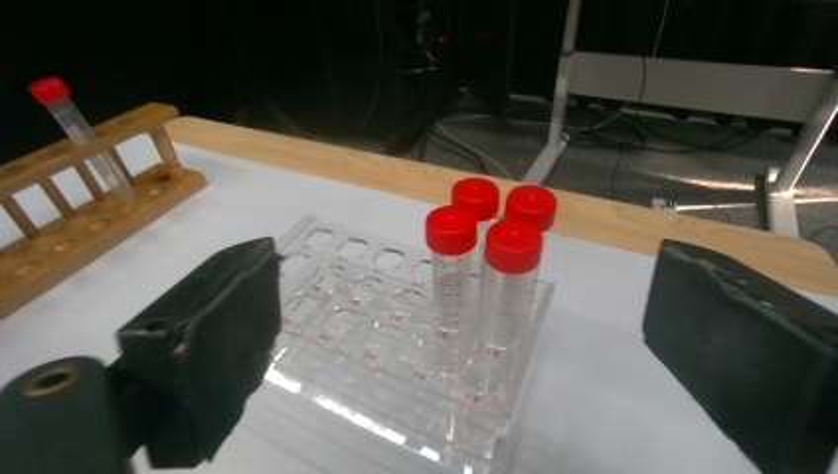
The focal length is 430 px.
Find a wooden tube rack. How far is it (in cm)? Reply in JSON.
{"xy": [56, 247], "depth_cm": 35.5}
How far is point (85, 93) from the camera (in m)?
1.11
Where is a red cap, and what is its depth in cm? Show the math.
Location: (449, 222)
Edge pixels: (425, 230), (475, 230)
Apparent size = 475 − 425 = 50 px
Actual size ≈ 1.9 cm
Depth = focal length × actual size ÷ apparent size = 430 × 1.9 ÷ 50 = 16.3 cm
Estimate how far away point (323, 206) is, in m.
0.41
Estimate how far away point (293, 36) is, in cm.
148.6
